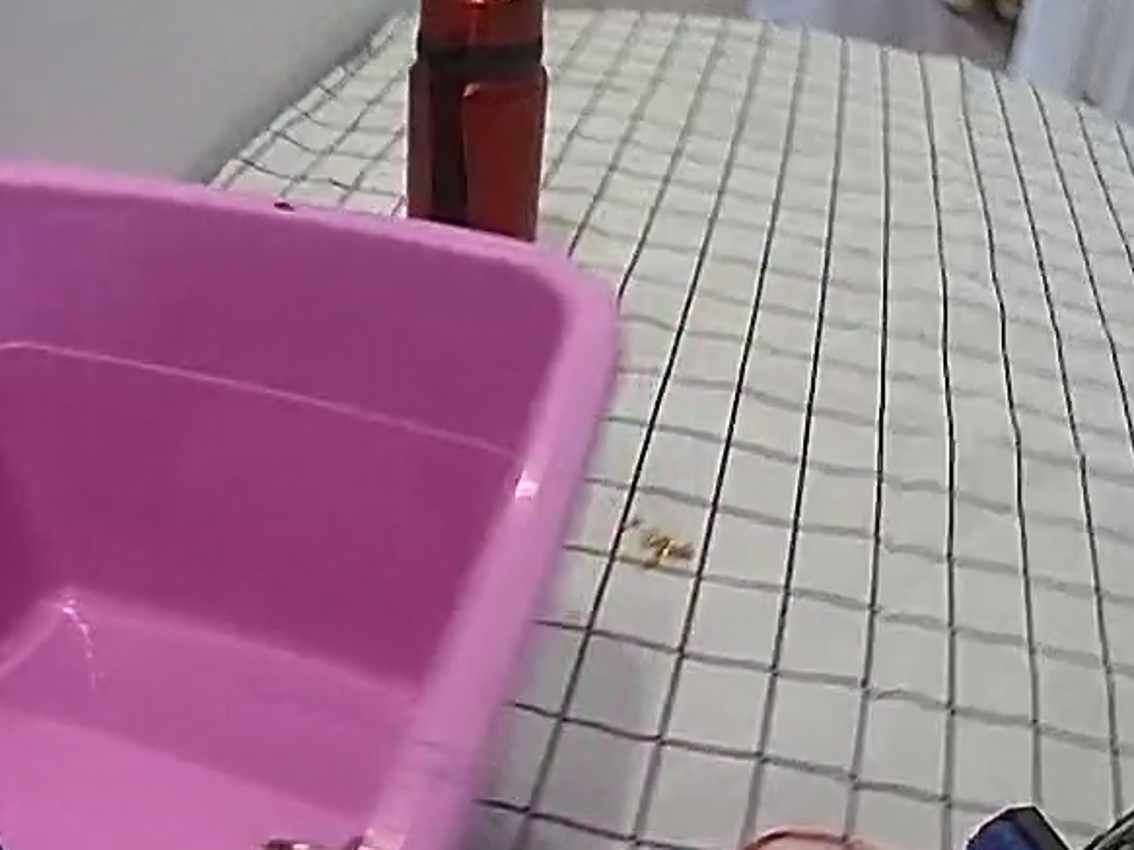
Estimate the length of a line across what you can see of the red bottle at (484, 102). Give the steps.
Physical size ≈ 6.8 cm
Endpoints: (410, 100), (544, 104)
Size in the image = sqrt((544 - 410)^2 + (104 - 100)^2) = 134 px
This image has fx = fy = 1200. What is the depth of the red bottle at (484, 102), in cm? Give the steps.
Distance from the camera = focal length * physical size / size in the image = 1200 * 6.8 / 134 = 60.9 cm
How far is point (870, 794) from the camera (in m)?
0.426
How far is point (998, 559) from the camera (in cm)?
52.8
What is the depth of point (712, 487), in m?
0.556
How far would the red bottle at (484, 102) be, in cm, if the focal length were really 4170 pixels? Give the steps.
Distance from the camera = focal length * physical size / size in the image = 4170 * 6.8 / 134 = 211.6 cm
